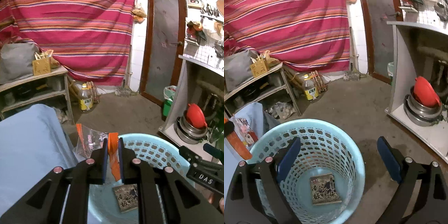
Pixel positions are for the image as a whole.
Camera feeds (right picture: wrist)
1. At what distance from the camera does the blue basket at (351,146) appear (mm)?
175
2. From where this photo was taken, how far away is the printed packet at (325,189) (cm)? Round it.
29
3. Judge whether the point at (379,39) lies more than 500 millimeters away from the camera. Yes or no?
yes
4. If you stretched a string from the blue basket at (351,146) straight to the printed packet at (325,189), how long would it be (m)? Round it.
0.24
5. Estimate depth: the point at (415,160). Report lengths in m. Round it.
0.53
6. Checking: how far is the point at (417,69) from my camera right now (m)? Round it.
0.63
